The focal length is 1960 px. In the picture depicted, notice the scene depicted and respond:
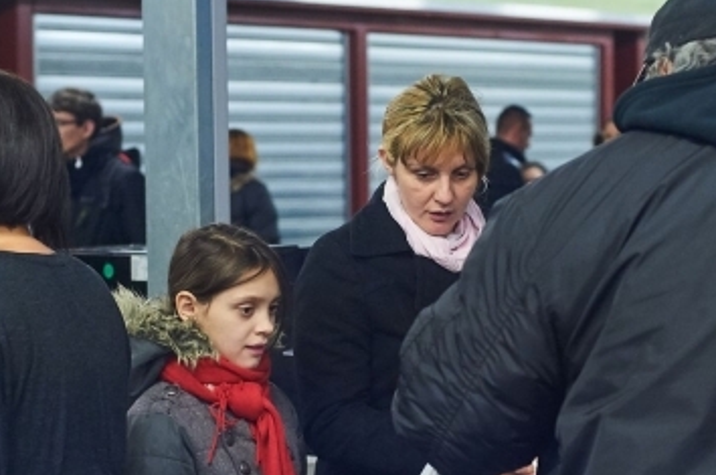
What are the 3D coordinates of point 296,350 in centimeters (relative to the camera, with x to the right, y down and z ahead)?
(-11, 20, 343)

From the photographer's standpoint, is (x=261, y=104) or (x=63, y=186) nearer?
(x=63, y=186)

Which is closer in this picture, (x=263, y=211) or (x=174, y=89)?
(x=174, y=89)

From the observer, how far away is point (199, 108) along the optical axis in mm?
3959

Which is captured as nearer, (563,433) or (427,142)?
(563,433)

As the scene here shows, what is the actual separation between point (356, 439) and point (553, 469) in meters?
1.06

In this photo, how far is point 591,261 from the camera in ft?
6.98

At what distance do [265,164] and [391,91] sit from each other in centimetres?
101

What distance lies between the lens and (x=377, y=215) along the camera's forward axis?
11.3ft

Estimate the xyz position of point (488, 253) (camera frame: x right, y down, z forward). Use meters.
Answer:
(0.15, 0.02, 2.22)

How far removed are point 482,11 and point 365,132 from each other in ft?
3.52

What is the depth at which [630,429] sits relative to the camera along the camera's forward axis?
2074 millimetres

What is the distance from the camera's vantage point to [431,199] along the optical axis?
340 centimetres

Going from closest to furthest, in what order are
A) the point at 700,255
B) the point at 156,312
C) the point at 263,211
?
the point at 700,255 → the point at 156,312 → the point at 263,211

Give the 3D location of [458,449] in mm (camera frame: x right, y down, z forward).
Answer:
(117, 249, 2292)

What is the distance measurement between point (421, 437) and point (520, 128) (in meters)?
8.55

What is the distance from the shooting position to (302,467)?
3296mm

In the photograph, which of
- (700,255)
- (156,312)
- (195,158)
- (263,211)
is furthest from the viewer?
(263,211)

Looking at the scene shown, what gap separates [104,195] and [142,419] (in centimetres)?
516

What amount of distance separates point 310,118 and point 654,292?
852cm

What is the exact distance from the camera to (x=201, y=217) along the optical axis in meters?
3.96

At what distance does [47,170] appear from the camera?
2476mm

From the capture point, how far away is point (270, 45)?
10.2 meters
